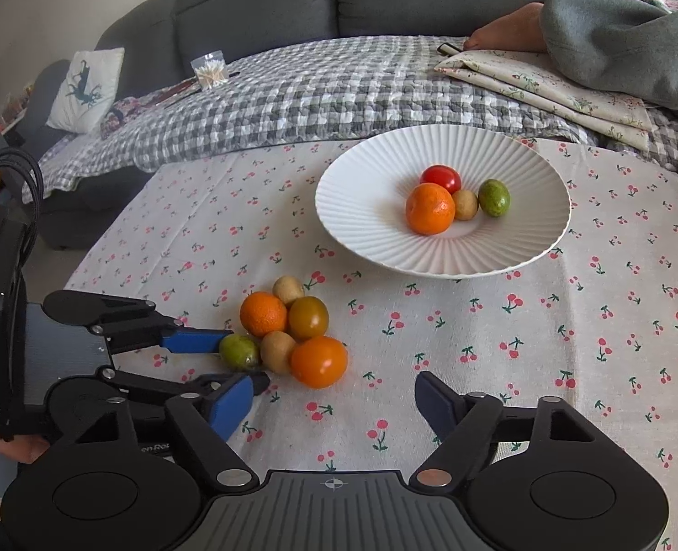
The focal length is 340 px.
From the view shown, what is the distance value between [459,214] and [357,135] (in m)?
0.207

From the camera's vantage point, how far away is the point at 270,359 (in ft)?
0.714

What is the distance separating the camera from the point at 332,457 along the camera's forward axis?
181mm

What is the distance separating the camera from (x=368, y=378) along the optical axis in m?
0.212

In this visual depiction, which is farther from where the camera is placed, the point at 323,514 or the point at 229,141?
the point at 229,141

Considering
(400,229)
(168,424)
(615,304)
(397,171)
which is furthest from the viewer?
(397,171)

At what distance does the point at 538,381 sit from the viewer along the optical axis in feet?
0.591

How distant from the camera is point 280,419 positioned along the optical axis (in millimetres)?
205

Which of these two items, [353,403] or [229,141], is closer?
[353,403]

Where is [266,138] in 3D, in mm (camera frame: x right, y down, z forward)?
(-105, -200, 460)

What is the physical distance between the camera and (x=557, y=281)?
0.225 meters

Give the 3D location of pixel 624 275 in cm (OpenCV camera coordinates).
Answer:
(23.6, -0.5, 20.9)

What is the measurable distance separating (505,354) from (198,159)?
1.739 ft

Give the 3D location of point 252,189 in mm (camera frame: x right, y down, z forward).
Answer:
(-106, -107, 403)

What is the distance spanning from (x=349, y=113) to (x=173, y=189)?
0.285m

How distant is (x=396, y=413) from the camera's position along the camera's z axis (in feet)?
0.627

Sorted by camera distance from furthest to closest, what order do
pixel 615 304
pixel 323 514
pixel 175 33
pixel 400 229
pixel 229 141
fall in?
pixel 175 33 > pixel 229 141 > pixel 400 229 > pixel 615 304 > pixel 323 514

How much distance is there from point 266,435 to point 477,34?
67.3 centimetres

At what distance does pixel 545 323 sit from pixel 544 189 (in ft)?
0.395

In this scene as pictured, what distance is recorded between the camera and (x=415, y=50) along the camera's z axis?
22.82 inches

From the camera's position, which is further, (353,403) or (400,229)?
(400,229)

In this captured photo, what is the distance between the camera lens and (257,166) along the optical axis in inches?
17.45

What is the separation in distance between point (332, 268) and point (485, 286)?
0.124 metres
